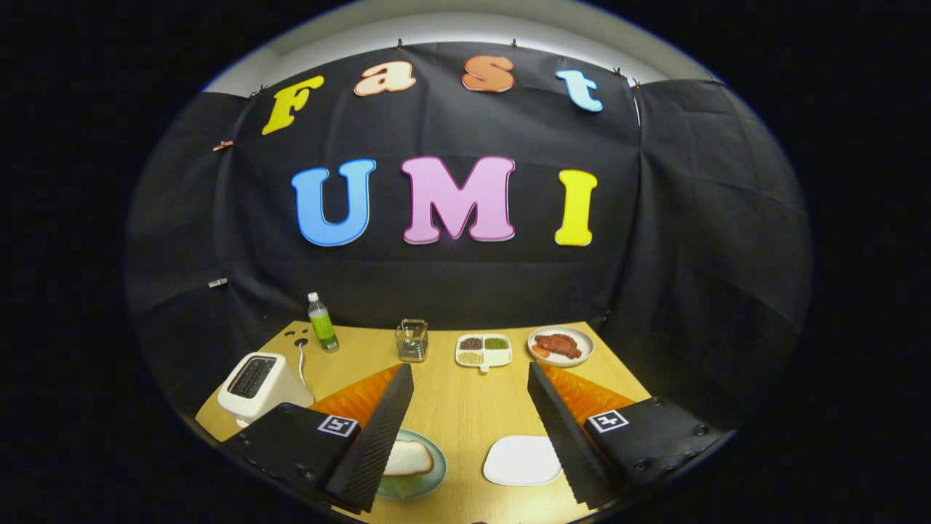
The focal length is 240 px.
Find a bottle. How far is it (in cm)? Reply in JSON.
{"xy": [321, 323], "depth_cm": 59.8}
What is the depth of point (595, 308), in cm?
92.0
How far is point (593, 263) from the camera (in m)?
0.855
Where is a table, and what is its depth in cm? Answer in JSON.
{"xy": [458, 407], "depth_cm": 44.9}
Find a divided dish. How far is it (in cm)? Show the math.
Pixel: (484, 351)
Opposite edges: (454, 353), (512, 353)
Span in pixels = 512 - 454 = 58 px
Physical span ≈ 16.5 cm
Distance = focal length · physical span / span in pixels = 240 · 16.5 / 58 = 68.3 cm
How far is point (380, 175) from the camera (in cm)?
68.9
